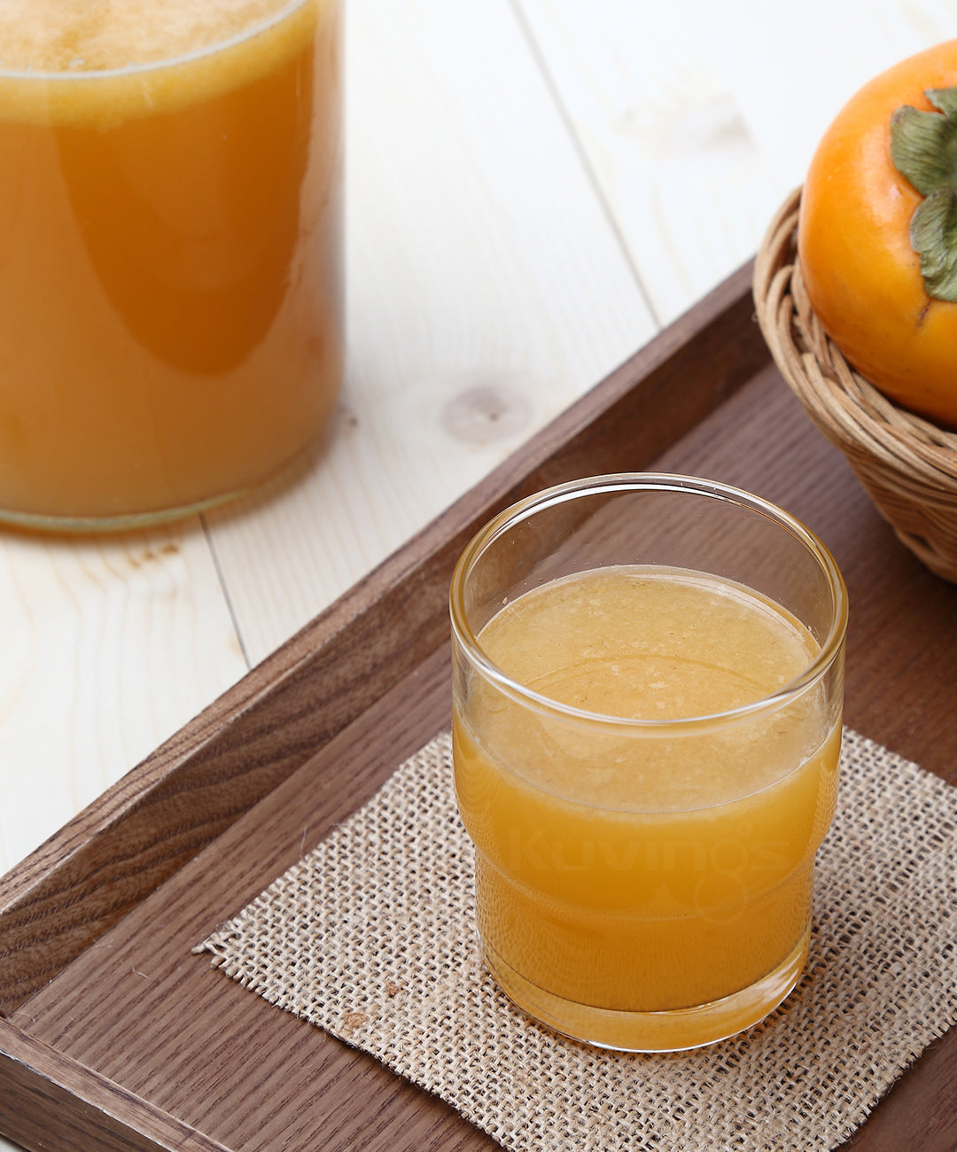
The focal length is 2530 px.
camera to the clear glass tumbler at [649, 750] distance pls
46 cm.
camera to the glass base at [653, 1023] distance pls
50 cm.
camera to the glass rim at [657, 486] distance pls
50 cm.
